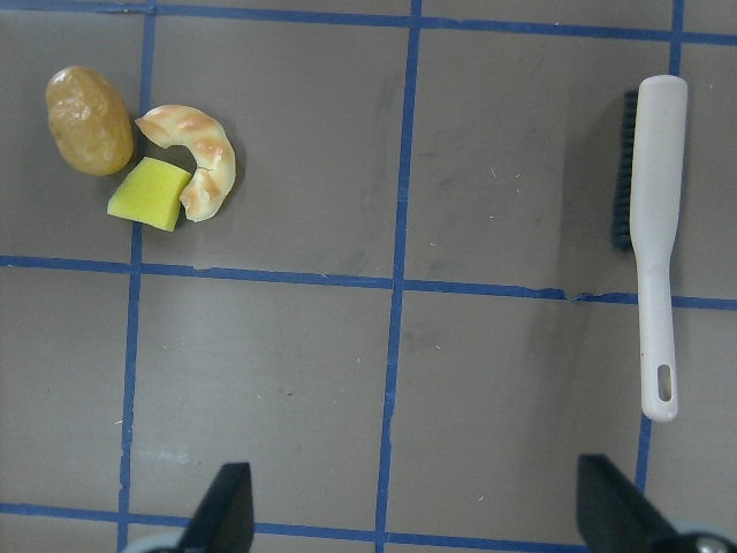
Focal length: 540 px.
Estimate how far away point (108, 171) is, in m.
0.459
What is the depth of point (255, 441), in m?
0.500
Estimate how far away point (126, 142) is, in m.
0.459
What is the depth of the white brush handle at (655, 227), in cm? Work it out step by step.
Actual size ≈ 27.3 cm
Edge pixels: (650, 418), (660, 76)
Apparent size = sqrt((660 - 650)^2 + (418 - 76)^2) = 342 px
Depth = focal length * actual size / apparent size = 540 * 27.3 / 342 = 43.1 cm
